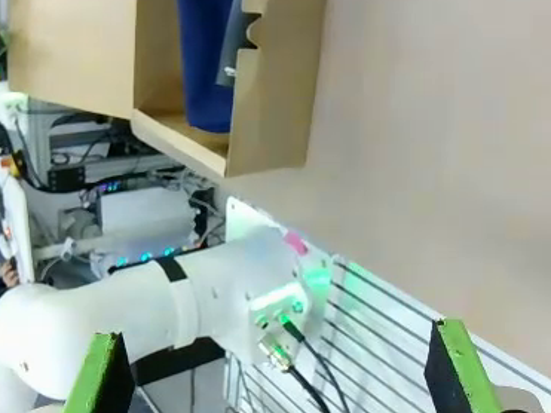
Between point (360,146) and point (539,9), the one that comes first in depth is point (539,9).
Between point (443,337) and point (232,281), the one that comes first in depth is point (443,337).
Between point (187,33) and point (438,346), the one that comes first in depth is point (438,346).
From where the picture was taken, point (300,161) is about 48.0 centimetres away.
